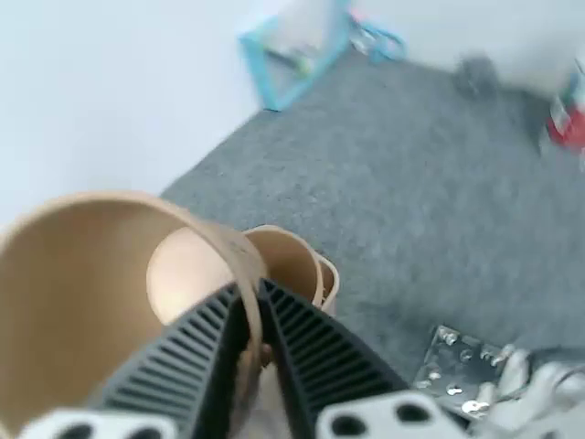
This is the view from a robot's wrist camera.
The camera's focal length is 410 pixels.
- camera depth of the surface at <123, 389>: 8.2 centimetres
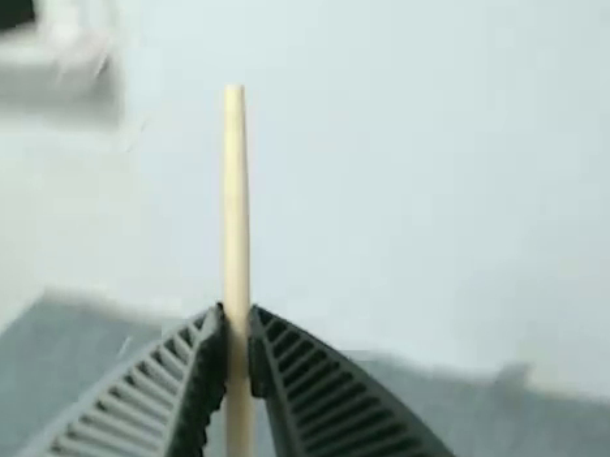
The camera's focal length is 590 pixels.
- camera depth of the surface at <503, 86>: 41.8 centimetres
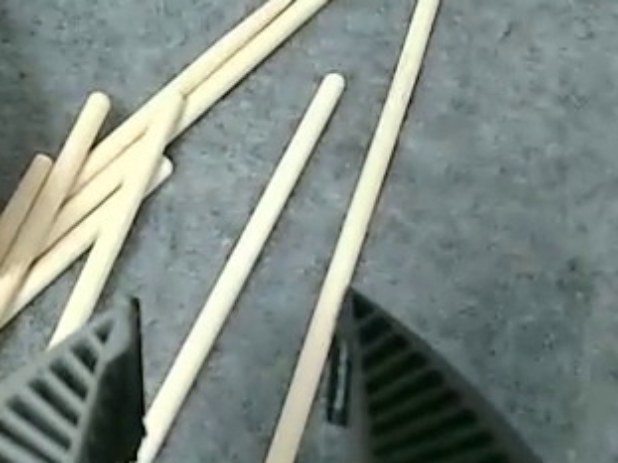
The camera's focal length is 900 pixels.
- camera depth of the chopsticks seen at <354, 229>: 21.0 centimetres
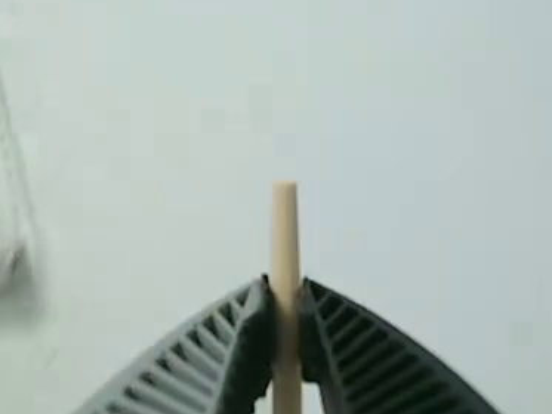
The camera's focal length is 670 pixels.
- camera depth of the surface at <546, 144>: 41.7 centimetres
